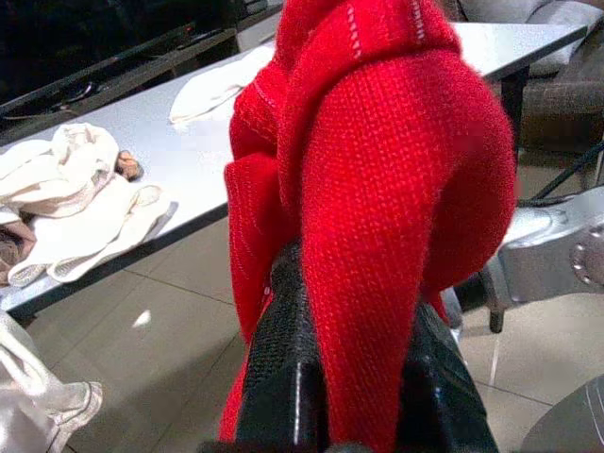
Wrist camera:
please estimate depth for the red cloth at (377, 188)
about 5 cm
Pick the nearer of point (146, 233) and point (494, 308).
point (494, 308)
